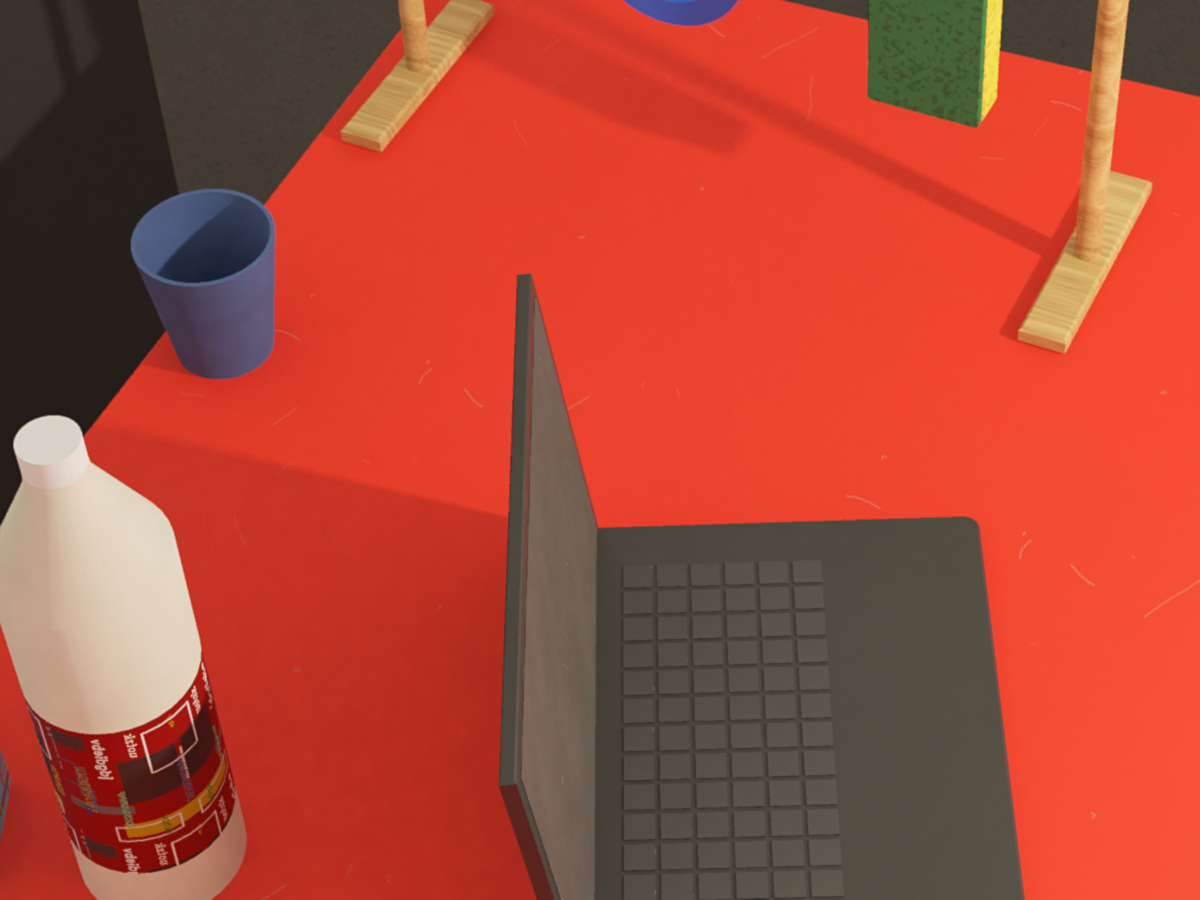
If I drew a straight line from the laptop located at column 741, row 694 to the bottle located at column 115, row 677, how long would it be? 0.37 m
Compute the depth of the bottle located at column 115, row 677 in camera coordinates. 1.29 m
Can you tell how far the laptop located at column 741, row 694 is from the camera? 1.49 m
Work out which of the cup located at column 208, row 250 and pixel column 151, row 311 is closer to the camera. The cup located at column 208, row 250
Range to pixel column 1050, row 607? 1.54 m
What's the depth to pixel column 792, row 689? 1.49 m
Straight-line distance, the cup located at column 208, row 250 to pixel column 859, row 526? 0.44 m
